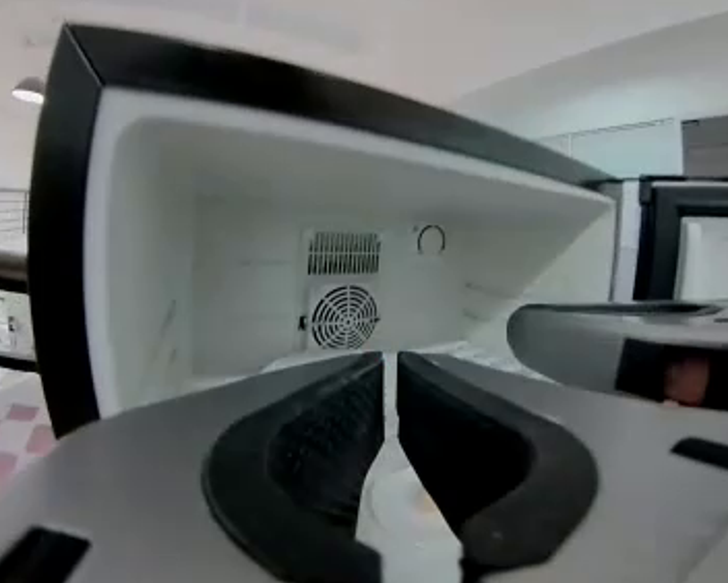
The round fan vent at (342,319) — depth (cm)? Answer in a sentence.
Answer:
From the lens, the round fan vent at (342,319) is about 35.5cm away.
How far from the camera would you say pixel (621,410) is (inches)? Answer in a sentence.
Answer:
The camera is separated from pixel (621,410) by 2.6in.
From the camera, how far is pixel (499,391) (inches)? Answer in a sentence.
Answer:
Pixel (499,391) appears at a camera distance of 3.2in.
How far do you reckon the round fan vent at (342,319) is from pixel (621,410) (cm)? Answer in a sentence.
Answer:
Pixel (621,410) lies at a distance from the round fan vent at (342,319) of about 30.2cm.
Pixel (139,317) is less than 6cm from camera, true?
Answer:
no
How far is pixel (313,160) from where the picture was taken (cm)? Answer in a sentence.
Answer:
The depth of pixel (313,160) is 12.9cm.
